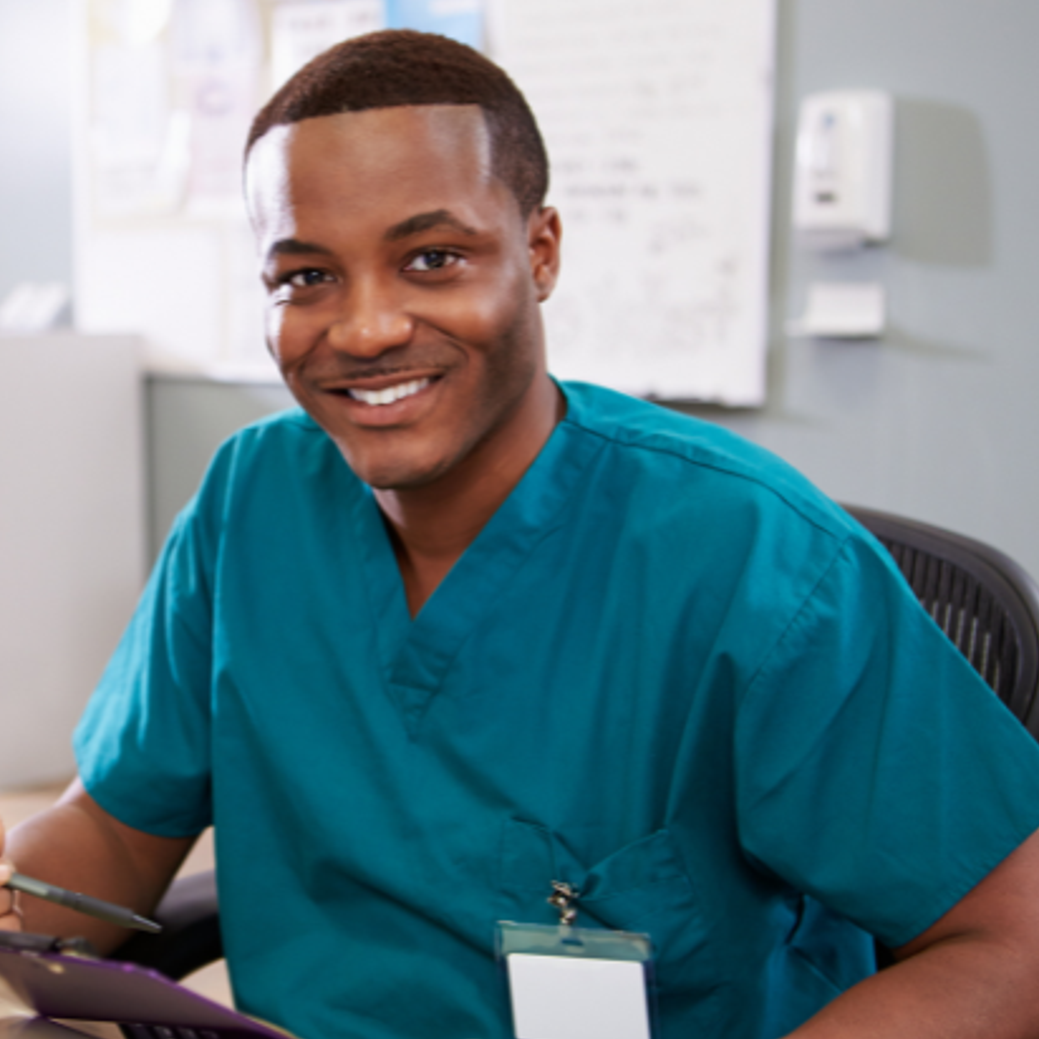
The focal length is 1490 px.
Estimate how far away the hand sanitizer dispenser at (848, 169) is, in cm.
228.7
